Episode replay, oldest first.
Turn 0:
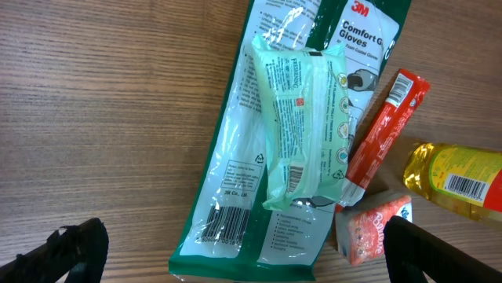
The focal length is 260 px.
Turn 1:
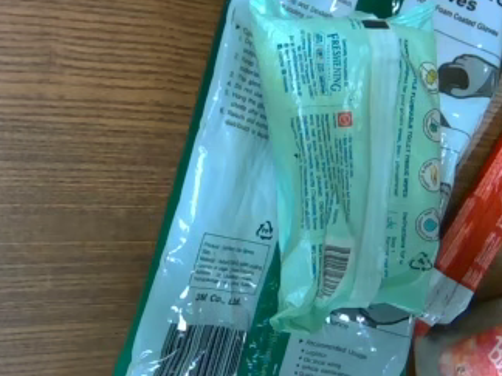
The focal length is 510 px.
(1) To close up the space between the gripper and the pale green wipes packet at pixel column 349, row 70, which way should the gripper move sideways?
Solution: Right.
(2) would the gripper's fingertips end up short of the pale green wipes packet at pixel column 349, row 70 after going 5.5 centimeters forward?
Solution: Yep.
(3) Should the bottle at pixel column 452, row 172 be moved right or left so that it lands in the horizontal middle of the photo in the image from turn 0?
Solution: Left.
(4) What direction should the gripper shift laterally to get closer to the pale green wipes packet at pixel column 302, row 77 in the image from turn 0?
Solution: Right.
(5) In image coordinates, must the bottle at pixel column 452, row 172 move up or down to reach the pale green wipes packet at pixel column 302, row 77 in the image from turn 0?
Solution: Up.
